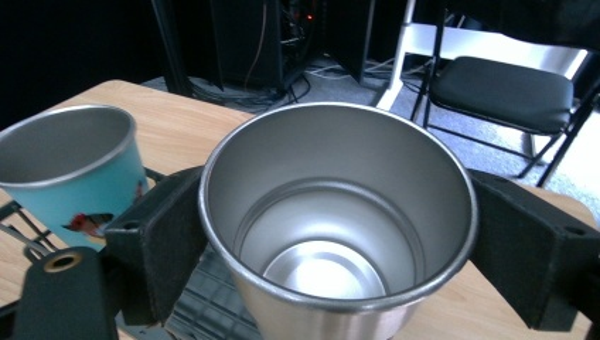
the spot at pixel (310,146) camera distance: 115 millimetres
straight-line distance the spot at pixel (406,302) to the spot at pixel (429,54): 1771 millimetres
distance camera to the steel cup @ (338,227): 134 millimetres
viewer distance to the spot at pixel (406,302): 60 millimetres
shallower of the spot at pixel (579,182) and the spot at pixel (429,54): The spot at pixel (579,182)
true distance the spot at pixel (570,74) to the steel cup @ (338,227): 1751 millimetres
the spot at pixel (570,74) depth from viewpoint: 1348 millimetres
